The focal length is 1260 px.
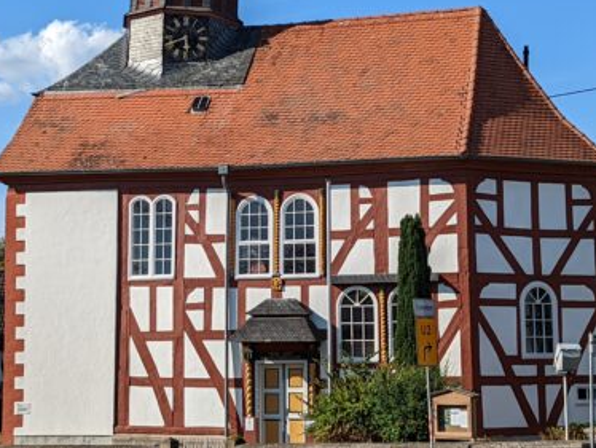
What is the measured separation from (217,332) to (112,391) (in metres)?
2.95

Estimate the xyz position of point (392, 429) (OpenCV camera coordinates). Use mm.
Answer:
(1818, 3947, 24251)

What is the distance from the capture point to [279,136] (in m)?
30.5

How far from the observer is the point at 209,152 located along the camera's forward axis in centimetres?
3045

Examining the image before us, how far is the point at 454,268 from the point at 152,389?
775cm

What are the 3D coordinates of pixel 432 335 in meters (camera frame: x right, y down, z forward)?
(2.33, 1.93, 21.87)

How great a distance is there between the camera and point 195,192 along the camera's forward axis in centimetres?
3043

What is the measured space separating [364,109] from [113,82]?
276 inches

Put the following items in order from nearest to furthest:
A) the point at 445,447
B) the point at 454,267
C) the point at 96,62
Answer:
the point at 445,447
the point at 454,267
the point at 96,62

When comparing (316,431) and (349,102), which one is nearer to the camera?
(316,431)

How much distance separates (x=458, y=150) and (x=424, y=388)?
20.8 ft

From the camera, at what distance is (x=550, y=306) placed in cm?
2908

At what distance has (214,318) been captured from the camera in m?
29.9

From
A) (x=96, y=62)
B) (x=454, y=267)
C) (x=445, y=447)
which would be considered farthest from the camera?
(x=96, y=62)

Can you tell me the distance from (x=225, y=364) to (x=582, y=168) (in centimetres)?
951

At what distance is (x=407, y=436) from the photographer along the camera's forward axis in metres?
24.1

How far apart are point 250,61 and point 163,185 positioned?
15.5 ft

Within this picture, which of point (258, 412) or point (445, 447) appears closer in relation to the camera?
point (445, 447)

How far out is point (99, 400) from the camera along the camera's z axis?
30125mm

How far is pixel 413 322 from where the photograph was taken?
2720 centimetres

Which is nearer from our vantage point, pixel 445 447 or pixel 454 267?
pixel 445 447

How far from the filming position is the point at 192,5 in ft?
111

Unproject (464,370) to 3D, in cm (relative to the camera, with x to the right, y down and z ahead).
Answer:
(370, 326, 2811)
